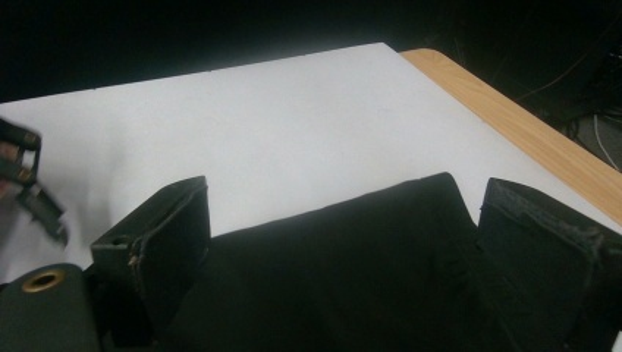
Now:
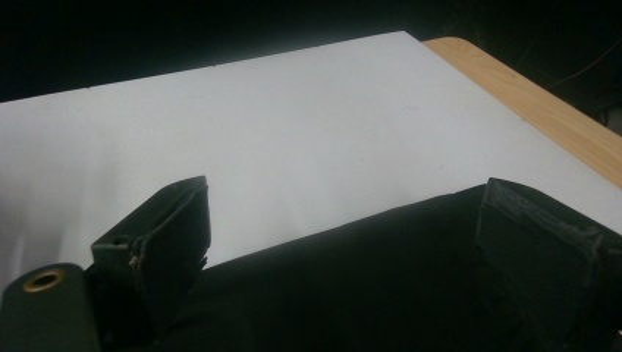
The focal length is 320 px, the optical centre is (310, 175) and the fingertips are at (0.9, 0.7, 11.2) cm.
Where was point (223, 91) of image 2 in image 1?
[219, 94]
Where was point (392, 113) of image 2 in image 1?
[369, 114]
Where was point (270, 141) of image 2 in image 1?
[261, 137]
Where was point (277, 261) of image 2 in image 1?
[266, 236]
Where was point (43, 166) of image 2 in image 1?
[55, 158]
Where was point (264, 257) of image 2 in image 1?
[255, 233]
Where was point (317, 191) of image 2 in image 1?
[300, 179]
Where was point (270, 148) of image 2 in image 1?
[261, 143]
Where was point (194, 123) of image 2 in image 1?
[193, 121]
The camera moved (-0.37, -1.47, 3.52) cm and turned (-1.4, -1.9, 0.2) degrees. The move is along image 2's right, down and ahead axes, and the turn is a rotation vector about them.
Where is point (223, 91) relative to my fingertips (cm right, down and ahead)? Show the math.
Same point in image 1: (219, 94)
Lens distortion: small
With the camera's turn undone = (219, 94) rotated by (1.4, 1.9, -0.2) degrees = (230, 87)
Parallax in x = 230 - 223 = 7 px, too small to triangulate
Depth by eye ≈ 32.0 cm
Right of the camera = (x - centre x) · depth / focal length = (223 - 310) · 32.0 / 320 = -8.7 cm
Down from the camera = (y - centre y) · depth / focal length = (91 - 175) · 32.0 / 320 = -8.4 cm
From the fingertips = (right, down, depth) - fingertips = (-8.7, -8.4, 32.0) - (0.9, 0.7, 11.2) = (-9.6, -9.1, 20.8) cm
Would the fingertips close on that exact spot? no
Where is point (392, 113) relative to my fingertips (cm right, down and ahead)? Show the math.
Same point in image 1: (369, 114)
Lens distortion: small
With the camera's turn undone = (369, 114) rotated by (1.4, 1.9, -0.2) degrees = (380, 105)
Parallax in x = 380 - 392 = -12 px
Pixels from centre = 380 - 310 = 70 px
Depth = (focal length · move right - pixels from centre · move ahead) / parallax = (320 · (-0.37) - 70 · 3.52) / (-12) = (-118.4 - 246.4) / (-12) = -364.8 / (-12) = 30.4 cm
Right of the camera = (x - centre x) · depth / focal length = (392 - 310) · 30.4 / 320 = 7.8 cm
Down from the camera = (y - centre y) · depth / focal length = (113 - 175) · 30.4 / 320 = -5.9 cm
From the fingertips = (right, down, depth) - fingertips = (7.8, -5.9, 30.4) - (0.9, 0.7, 11.2) = (6.9, -6.6, 19.2) cm
Would the fingertips close on that exact spot? no
